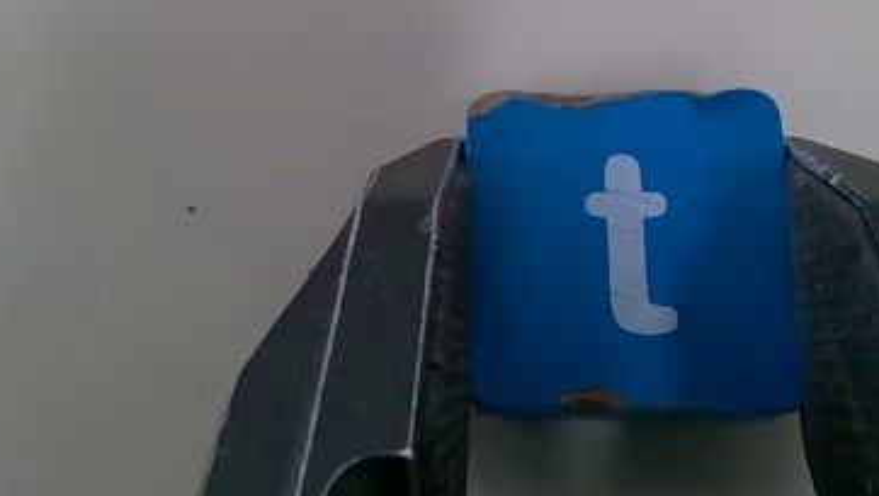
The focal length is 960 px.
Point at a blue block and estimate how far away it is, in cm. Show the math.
Position in the image: (627, 251)
Endpoints: (630, 98), (637, 414)
Size in the image = sqrt((637 - 630)**2 + (414 - 98)**2) = 316 px
True size ~ 3.1 cm
Depth = focal length * true size / size in the image = 960 * 3.1 / 316 = 9.4 cm
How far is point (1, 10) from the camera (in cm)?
11.8
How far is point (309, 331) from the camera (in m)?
0.068
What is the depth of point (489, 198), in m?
0.097
